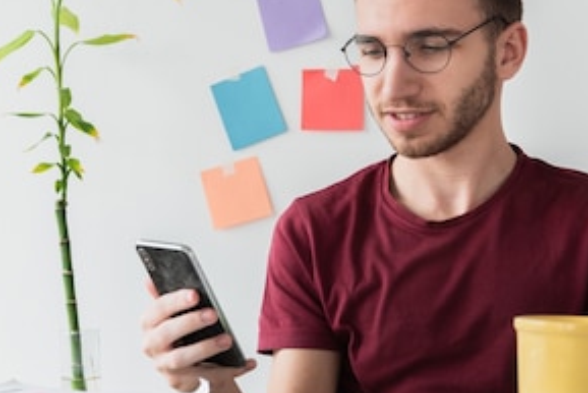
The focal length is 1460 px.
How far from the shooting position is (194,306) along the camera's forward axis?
5.08ft

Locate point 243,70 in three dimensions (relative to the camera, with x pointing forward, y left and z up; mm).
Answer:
(2704, 94, 234)

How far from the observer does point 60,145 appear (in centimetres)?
267

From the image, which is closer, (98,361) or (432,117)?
(432,117)

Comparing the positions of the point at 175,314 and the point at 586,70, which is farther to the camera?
the point at 586,70

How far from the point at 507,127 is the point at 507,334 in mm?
820

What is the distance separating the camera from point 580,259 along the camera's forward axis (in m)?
1.86

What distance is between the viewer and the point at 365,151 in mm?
2667

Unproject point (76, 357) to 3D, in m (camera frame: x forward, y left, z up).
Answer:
(2.30, 0.34, -0.25)

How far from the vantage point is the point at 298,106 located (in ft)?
8.81

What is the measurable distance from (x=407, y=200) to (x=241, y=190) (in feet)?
2.59

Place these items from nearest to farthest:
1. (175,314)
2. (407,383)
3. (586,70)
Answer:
(175,314) < (407,383) < (586,70)

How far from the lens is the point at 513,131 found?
260 cm

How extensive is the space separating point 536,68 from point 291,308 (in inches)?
34.1

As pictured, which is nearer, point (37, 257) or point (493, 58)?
point (493, 58)

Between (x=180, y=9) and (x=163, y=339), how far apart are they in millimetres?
1288

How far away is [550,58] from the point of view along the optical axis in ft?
8.49

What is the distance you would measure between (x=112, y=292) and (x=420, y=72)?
1050 millimetres

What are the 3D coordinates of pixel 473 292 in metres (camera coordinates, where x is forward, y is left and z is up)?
(1.86, -0.22, -0.12)

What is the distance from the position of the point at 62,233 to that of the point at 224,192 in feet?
1.03

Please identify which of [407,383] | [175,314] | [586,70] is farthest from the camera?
[586,70]

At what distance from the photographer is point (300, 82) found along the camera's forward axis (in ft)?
8.80

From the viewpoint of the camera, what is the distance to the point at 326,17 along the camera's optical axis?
2.67 meters
